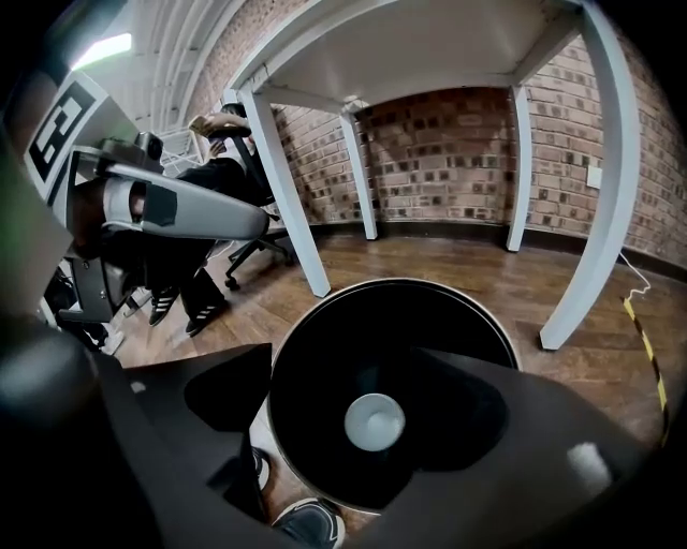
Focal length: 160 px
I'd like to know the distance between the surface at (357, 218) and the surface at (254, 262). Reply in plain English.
About 73.7 centimeters, straight-line.
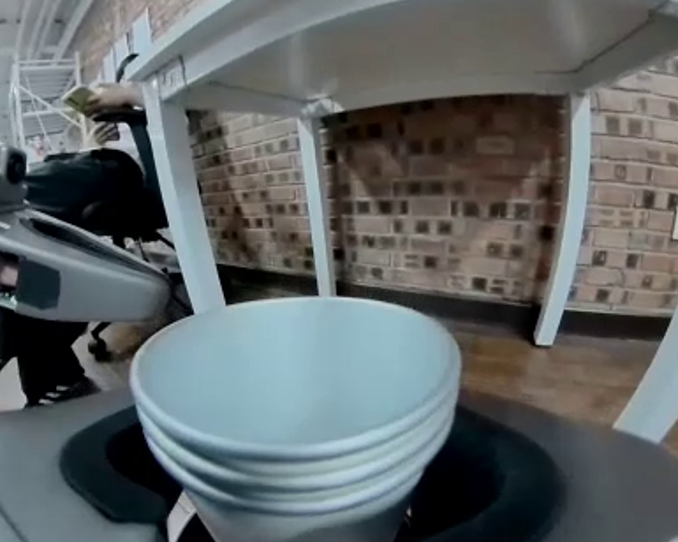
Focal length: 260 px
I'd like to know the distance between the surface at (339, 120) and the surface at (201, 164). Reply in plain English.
About 69.6 centimeters, straight-line.
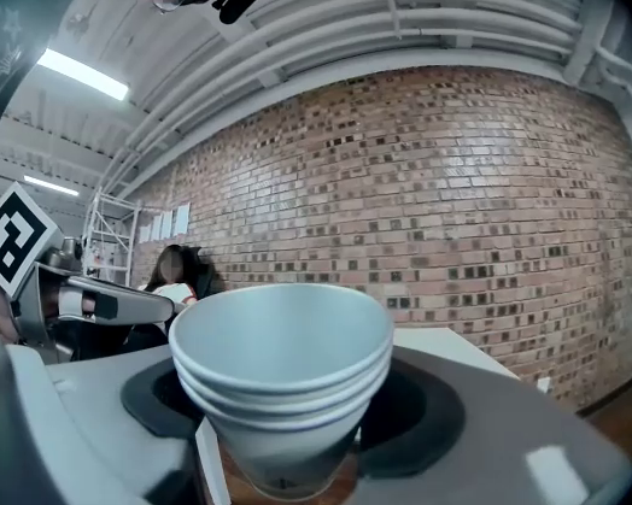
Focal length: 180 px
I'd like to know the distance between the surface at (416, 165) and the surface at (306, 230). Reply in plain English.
About 61.7 centimeters, straight-line.
